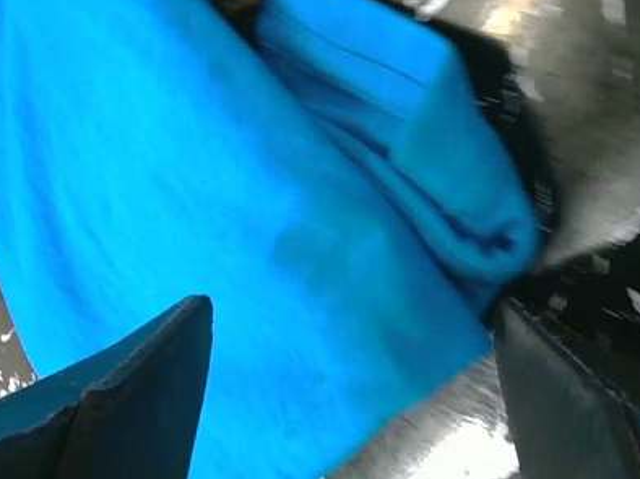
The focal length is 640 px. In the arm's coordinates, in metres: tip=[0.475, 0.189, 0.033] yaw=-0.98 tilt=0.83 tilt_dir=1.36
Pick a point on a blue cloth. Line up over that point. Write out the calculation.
Blue cloth: at (314, 179)
Going straight down, the gripper lands at: (351, 308)
Offset right in the image ≈ -0.011 m
Offset up in the image ≈ 0.029 m
Image right, in the arm's axes = (cos(yaw), sin(yaw)) = (cos(-0.98), sin(-0.98)) = (0.557, -0.830)
Image up, in the arm's axes = (-sin(yaw), cos(yaw)) = (0.830, 0.557)
Move = offset right × image right + offset up × image up = -0.011 × (0.557, -0.830) + 0.029 × (0.830, 0.557) = (0.018, 0.025) m
New position = tip + move = (0.475, 0.189) + (0.018, 0.025) = (0.493, 0.214) m
Distance to move = √(0.018² + 0.025²) = 0.031 m
Lined up before the move (within 0.02 m)? 0.031 ≥ 0.02, so no
